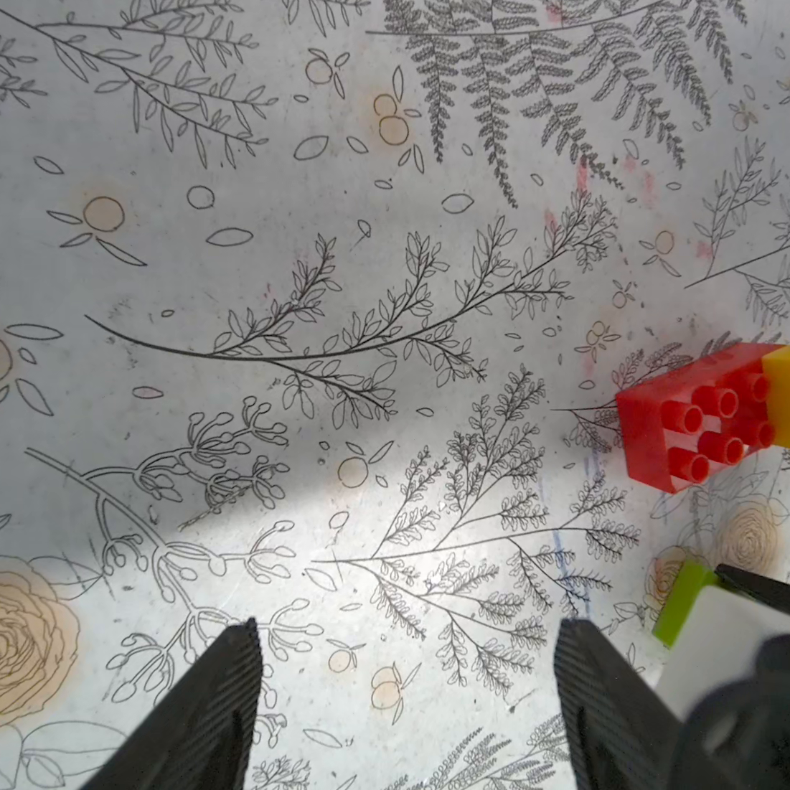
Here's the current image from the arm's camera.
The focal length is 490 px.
what depth is the red studded plastic brick at pixel (695, 420) at
Roughly 6.2 inches
Give me a length estimate for the red studded plastic brick at pixel (695, 420).
Roughly 2.0 inches
